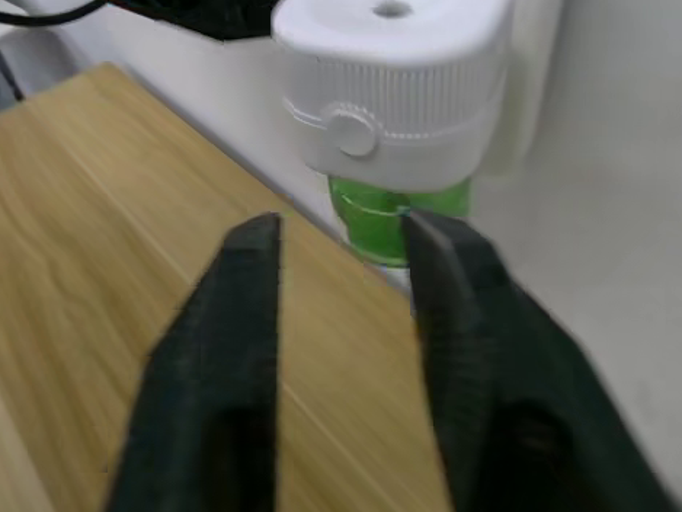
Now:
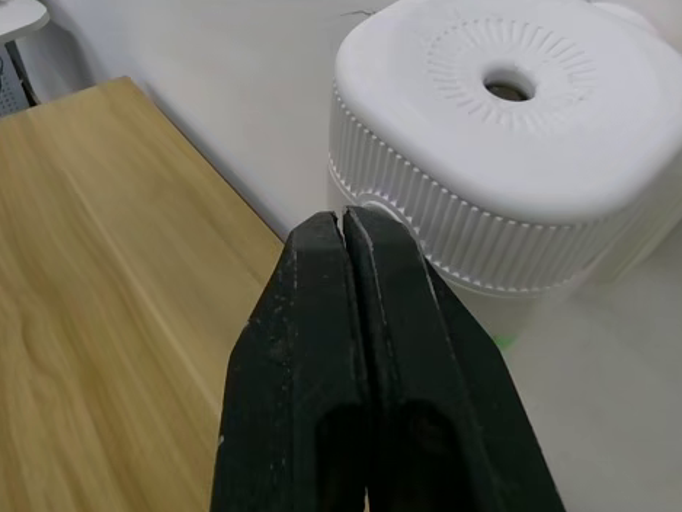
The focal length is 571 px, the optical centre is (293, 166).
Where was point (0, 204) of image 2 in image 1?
[15, 180]
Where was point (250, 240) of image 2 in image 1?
[229, 180]
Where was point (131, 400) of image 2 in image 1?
[144, 310]
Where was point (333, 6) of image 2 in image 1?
out of view
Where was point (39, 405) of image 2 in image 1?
[72, 322]
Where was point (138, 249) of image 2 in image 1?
[136, 199]
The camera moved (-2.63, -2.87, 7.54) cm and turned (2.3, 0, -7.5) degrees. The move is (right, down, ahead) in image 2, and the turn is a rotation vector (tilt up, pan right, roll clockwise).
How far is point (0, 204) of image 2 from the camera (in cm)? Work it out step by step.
Match in image 1: (15, 180)
Lens distortion: small
Without the rotation = (15, 180) rotated by (-2.3, 0, 7.5) degrees = (14, 166)
Disparity in y = 166 - 204 = -38 px
Pixels from centre = 166 - 166 = 0 px
Depth = (focal length × move down - pixels from centre × move ahead) / disparity = (571 × (-2.87) - 0 × 7.54) / (-38) = (-1638.77 - 0) / (-38) = -1638.77 / (-38) = 43.1 cm
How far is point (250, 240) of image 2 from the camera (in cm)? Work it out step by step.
Match in image 1: (229, 180)
Lens distortion: small
Without the rotation = (229, 180) rotated by (-2.3, 0, 7.5) degrees = (226, 194)
Disparity in y = 194 - 240 = -46 px
Pixels from centre = 194 - 166 = 28 px
Depth = (focal length × move down - pixels from centre × move ahead) / disparity = (571 × (-2.87) - 28 × 7.54) / (-46) = (-1638.77 - 211.12) / (-46) = -1849.89 / (-46) = 40.2 cm
